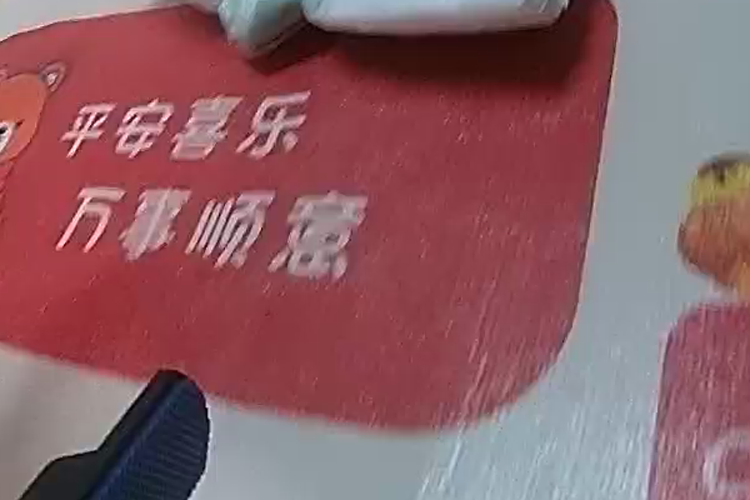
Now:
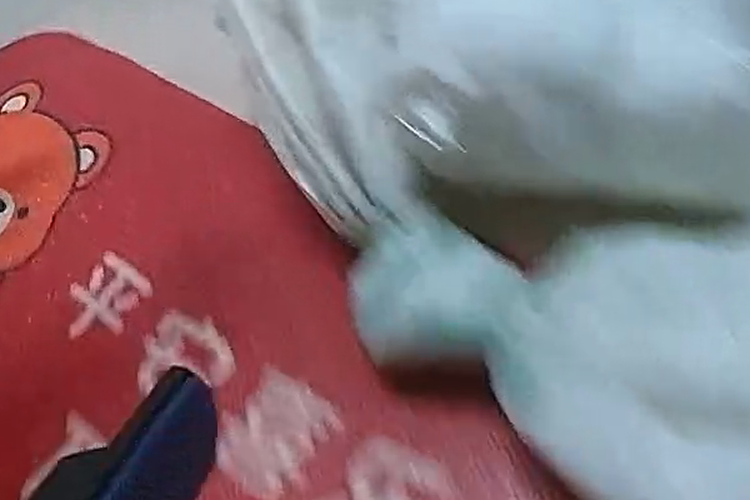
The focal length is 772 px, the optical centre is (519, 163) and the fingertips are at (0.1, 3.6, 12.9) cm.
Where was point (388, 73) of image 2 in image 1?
out of view
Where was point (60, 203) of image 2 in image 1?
[43, 105]
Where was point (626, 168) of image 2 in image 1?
out of view
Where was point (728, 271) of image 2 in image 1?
out of view
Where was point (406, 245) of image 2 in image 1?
out of view
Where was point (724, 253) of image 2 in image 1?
out of view
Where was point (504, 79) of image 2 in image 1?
out of view
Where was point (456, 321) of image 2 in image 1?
out of view
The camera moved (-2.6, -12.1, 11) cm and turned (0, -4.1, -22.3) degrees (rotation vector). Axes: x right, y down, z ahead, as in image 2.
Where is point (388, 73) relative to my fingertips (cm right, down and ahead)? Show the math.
In image 1: out of view, so can't triangulate
Depth by eye: about 18.9 cm
Right of the camera = (x - centre x) * depth / focal length = (388 - 519) * 18.9 / 772 = -3.2 cm
Down from the camera = (y - centre y) * depth / focal length = (73 - 163) * 18.9 / 772 = -2.2 cm
From the fingertips = (right, down, depth) - fingertips = (-3.2, -2.2, 18.9) - (0.1, 3.6, 12.9) = (-3.3, -5.8, 6.0) cm
Between the fingers? no
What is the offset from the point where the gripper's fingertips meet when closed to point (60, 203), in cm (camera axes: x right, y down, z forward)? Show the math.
In image 1: (43, 105)
Lens distortion: too large to triangulate
Depth by eye: about 22.4 cm
Right of the camera: about -15.3 cm
Down from the camera: about 1.3 cm
From the fingertips = (right, down, depth) - fingertips = (-15.3, 1.3, 22.4) - (0.1, 3.6, 12.9) = (-15.4, -2.3, 9.5) cm
Between the fingers? no
